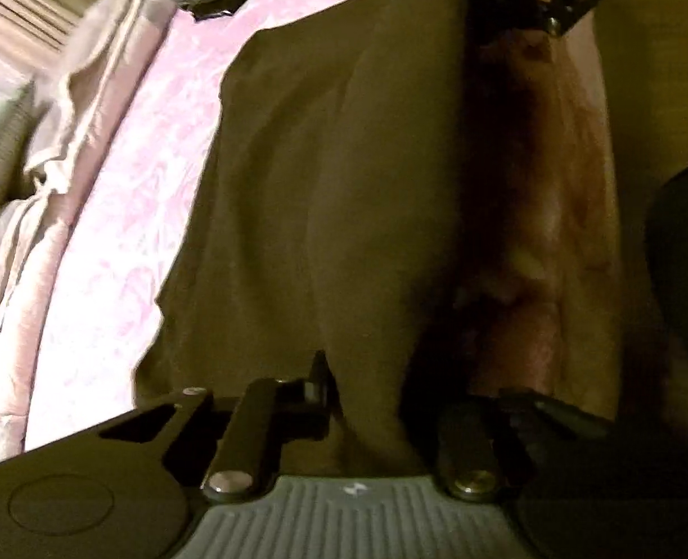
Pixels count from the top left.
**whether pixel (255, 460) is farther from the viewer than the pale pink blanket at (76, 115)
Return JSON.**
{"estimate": false}

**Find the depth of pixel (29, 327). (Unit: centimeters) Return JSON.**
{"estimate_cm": 57.2}

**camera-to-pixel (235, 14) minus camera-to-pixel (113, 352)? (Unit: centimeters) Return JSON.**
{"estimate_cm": 16.5}

